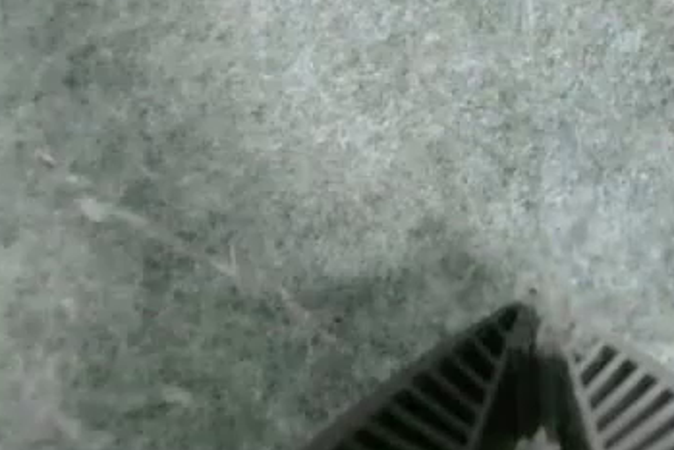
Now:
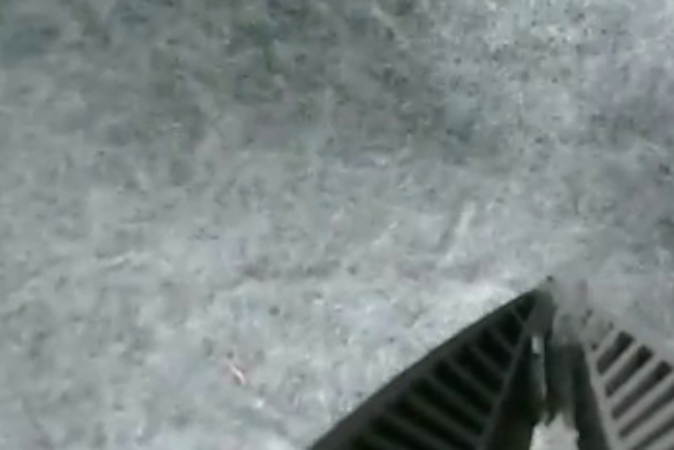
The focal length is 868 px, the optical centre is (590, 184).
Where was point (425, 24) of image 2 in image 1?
out of view
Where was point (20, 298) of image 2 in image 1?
out of view
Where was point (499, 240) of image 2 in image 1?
out of view
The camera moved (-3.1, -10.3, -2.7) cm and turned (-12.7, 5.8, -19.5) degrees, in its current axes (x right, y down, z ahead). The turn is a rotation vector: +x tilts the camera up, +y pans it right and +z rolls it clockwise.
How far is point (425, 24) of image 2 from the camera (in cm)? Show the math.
Match in image 1: out of view, so can't triangulate
Depth by eye ≈ 15.6 cm
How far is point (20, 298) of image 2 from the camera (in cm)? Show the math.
Match in image 1: out of view, so can't triangulate
Depth by eye ≈ 16.2 cm
